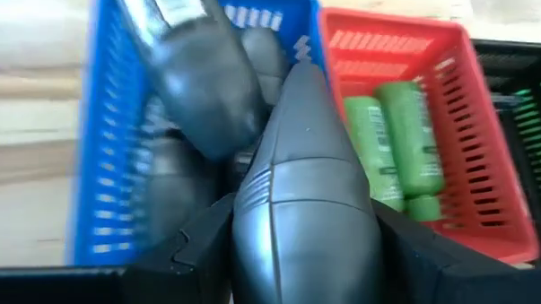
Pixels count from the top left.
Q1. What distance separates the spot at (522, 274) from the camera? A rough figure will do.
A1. Depth: 4 cm.

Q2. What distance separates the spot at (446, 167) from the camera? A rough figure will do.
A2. Depth: 21 cm.

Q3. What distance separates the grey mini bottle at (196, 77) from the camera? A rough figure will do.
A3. Depth: 11 cm.

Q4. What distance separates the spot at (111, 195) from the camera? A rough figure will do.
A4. Depth: 13 cm.

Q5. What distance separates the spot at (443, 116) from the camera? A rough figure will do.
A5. Depth: 21 cm.

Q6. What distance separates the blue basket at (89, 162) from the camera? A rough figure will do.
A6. Depth: 12 cm.

